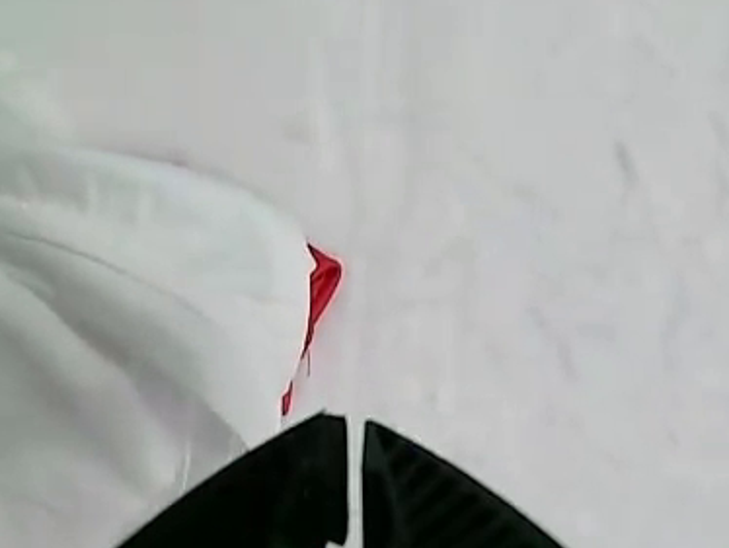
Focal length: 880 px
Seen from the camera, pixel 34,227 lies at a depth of 22 centimeters.
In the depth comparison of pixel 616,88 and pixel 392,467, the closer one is pixel 392,467.
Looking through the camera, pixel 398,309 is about 26 centimeters away.
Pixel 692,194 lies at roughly 24 centimeters from the camera.
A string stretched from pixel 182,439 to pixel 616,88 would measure 16 centimeters.
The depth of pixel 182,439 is 23 centimeters.
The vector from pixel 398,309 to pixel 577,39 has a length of 9 centimeters.
